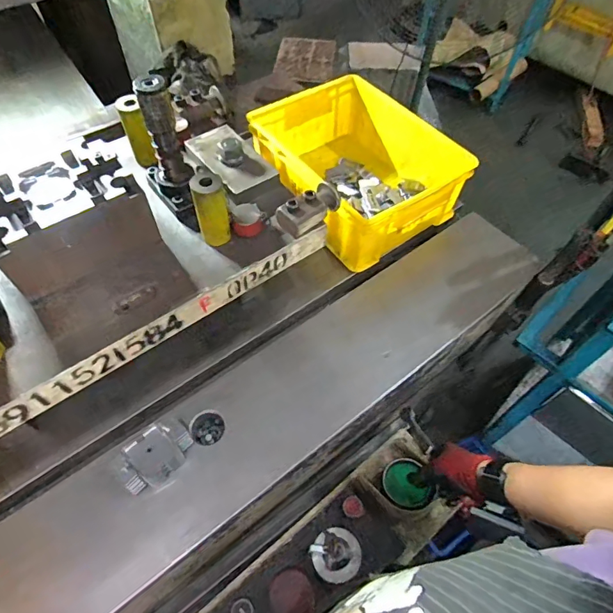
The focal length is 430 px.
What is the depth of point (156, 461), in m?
0.521
